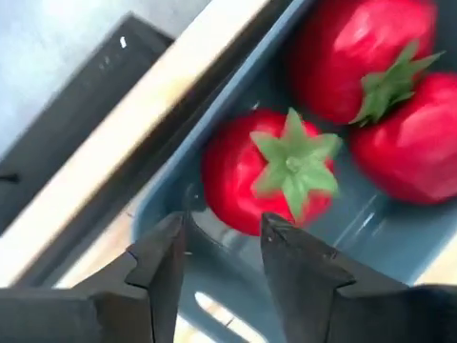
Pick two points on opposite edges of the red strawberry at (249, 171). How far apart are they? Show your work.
Physical size: about 6.4 cm
Edges: (201, 168), (333, 177)
Size in the image = sqrt((333 - 201)^2 + (177 - 168)^2) = 132 px
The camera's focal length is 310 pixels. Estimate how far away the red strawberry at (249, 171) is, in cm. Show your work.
Distance = focal length * physical size / size in the image = 310 * 6.4 / 132 = 15.0 cm
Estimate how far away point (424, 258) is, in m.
0.164
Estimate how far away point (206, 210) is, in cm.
20.2
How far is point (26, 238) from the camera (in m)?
0.195
